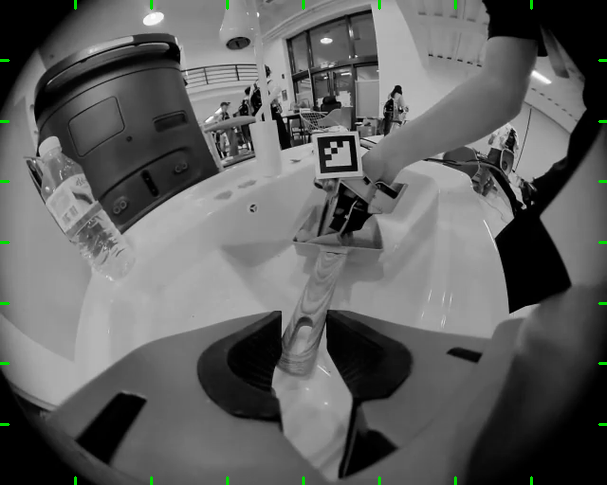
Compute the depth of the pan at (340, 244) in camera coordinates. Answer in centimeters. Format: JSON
{"estimate_cm": 23.0}
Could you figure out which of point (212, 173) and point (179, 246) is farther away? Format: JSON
{"estimate": "point (212, 173)"}
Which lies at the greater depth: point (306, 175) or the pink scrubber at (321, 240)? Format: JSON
{"estimate": "point (306, 175)"}
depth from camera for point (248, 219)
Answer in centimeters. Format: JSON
{"estimate_cm": 27.1}
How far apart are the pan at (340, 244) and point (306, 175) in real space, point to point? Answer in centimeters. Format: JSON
{"estimate_cm": 20.9}
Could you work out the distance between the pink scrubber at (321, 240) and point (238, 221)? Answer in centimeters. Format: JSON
{"estimate_cm": 15.8}
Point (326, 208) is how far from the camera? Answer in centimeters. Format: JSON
{"estimate_cm": 27.0}
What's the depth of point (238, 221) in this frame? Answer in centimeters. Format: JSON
{"estimate_cm": 25.7}
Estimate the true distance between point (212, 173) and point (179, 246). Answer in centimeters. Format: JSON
{"estimate_cm": 44.7}
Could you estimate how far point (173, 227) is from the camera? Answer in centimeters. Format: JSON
{"estimate_cm": 19.7}
